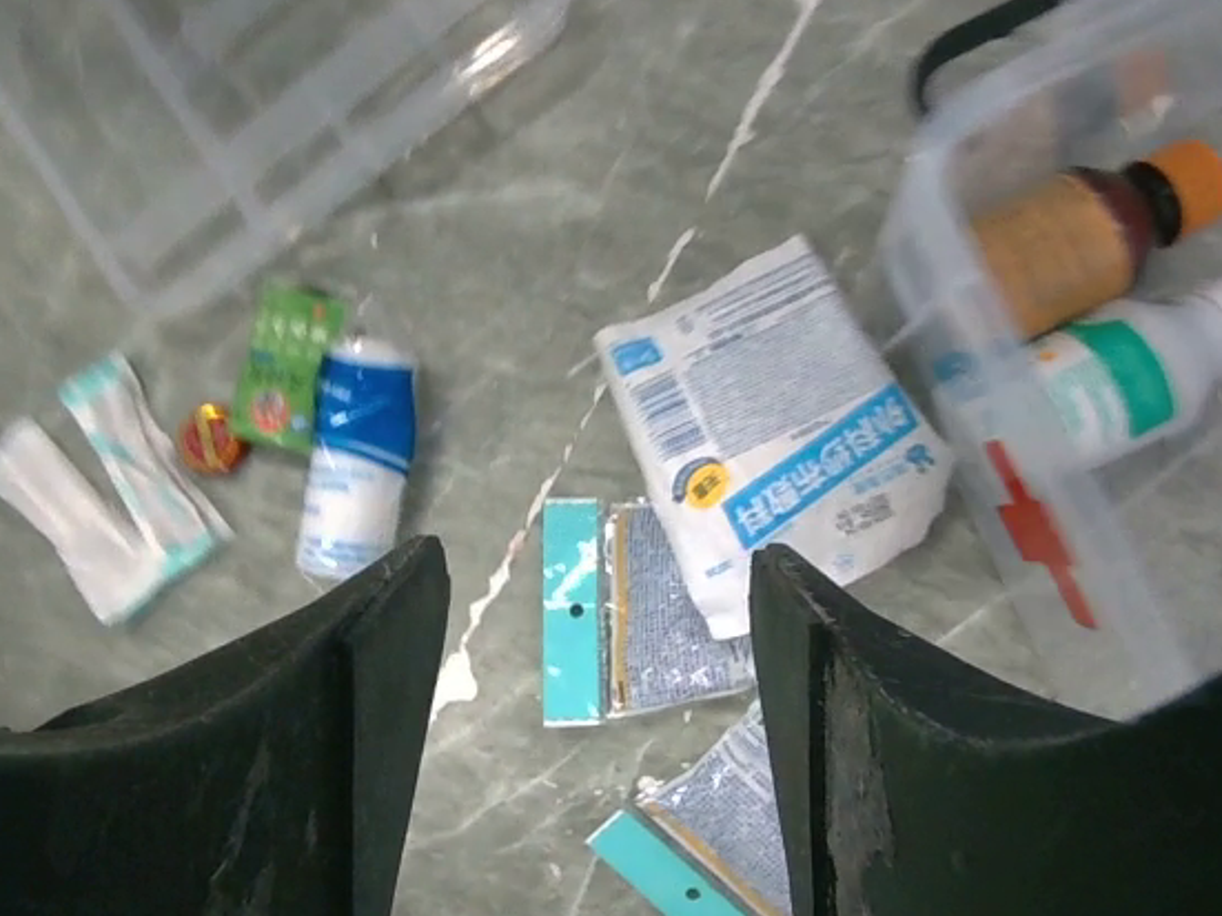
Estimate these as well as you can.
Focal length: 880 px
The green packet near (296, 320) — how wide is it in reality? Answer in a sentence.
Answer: The width across the green packet near (296, 320) works out to 2.6 cm.
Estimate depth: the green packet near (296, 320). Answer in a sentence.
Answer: The green packet near (296, 320) appears at a camera distance of 31.2 cm.
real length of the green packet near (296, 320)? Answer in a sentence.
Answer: Based on the photo, the length of the green packet near (296, 320) is estimated at 5.7 cm.
